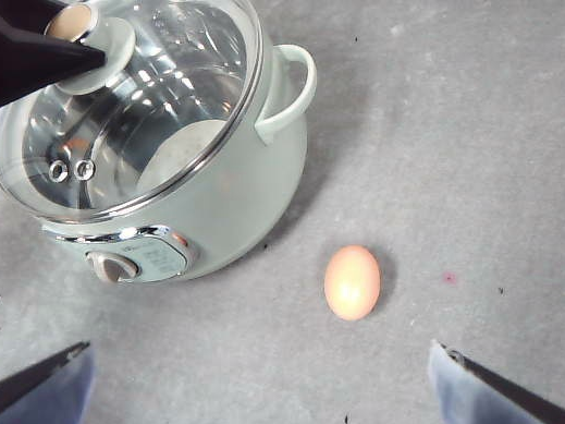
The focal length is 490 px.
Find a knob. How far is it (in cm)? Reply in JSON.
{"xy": [113, 267], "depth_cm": 37.3}
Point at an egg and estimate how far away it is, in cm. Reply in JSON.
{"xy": [353, 275], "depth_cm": 36.7}
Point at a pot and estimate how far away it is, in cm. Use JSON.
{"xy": [157, 162], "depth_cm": 49.0}
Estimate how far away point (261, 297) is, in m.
0.426
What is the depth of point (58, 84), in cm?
34.8
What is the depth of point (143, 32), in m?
0.405
